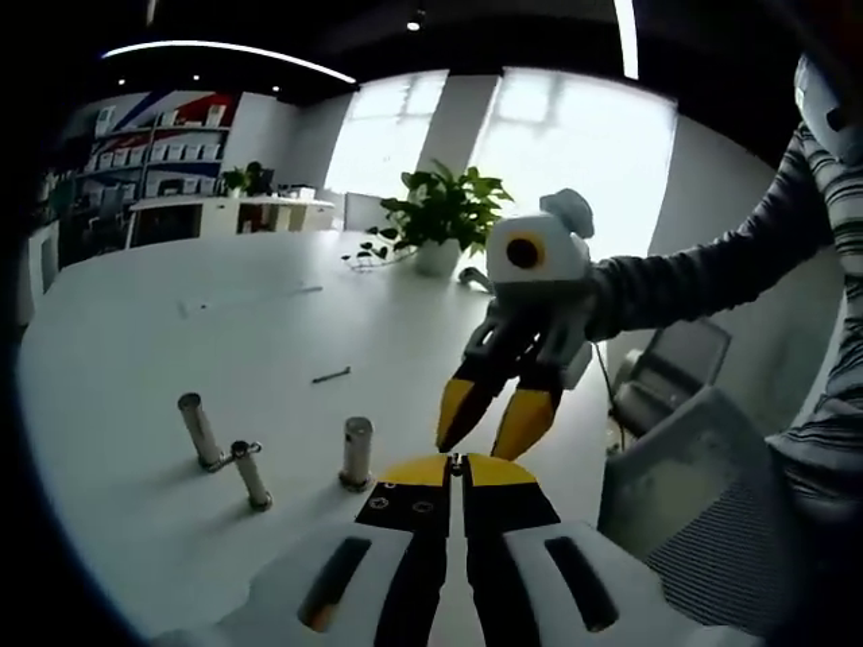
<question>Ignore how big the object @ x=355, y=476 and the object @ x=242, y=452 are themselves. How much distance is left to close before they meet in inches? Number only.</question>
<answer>2.2</answer>
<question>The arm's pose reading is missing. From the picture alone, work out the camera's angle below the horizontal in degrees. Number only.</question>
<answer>23</answer>
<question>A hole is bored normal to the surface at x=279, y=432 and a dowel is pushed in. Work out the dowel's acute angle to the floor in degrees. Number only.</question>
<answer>90</answer>
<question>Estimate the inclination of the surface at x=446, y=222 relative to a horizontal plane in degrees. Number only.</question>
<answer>63</answer>
